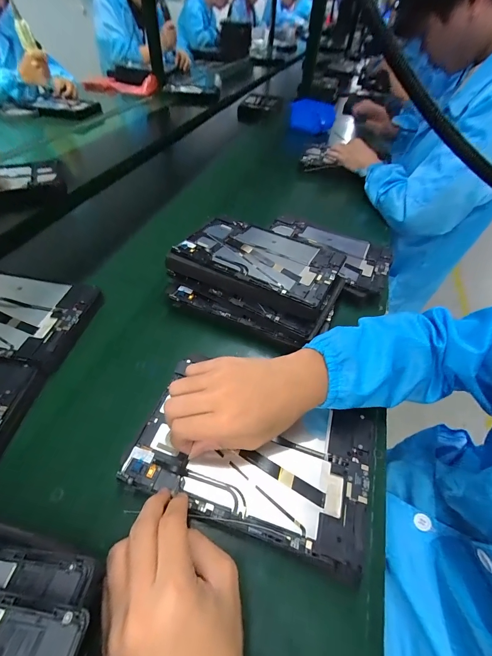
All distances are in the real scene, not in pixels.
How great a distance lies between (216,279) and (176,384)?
7.46 inches

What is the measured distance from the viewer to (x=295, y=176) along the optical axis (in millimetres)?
865

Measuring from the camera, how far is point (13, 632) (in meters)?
0.15

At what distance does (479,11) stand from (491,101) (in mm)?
189

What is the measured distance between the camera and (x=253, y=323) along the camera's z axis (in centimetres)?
42.1

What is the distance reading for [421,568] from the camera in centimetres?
34.2

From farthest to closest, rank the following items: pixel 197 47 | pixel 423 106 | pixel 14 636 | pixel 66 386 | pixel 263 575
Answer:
pixel 197 47 → pixel 66 386 → pixel 263 575 → pixel 14 636 → pixel 423 106

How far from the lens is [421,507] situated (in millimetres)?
399

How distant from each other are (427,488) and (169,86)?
1623 millimetres

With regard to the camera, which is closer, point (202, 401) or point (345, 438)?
point (202, 401)

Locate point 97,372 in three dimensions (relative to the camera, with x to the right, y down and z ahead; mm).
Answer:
(-197, 59, 385)

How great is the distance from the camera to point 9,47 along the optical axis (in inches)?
41.46

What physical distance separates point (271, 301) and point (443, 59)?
2.468 ft

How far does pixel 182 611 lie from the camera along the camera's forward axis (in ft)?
0.61

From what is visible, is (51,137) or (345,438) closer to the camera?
(345,438)

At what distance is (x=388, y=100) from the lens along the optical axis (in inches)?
48.33

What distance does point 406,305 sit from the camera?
0.86 meters

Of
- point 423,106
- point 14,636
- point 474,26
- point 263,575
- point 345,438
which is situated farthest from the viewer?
point 474,26

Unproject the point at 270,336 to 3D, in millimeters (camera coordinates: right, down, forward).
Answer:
(35, 12, 416)

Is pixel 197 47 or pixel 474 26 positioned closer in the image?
pixel 474 26

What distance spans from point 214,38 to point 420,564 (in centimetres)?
266.7

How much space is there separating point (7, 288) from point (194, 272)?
0.948 feet

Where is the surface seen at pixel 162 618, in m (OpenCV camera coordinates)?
(-0.052, 0.180, 0.181)
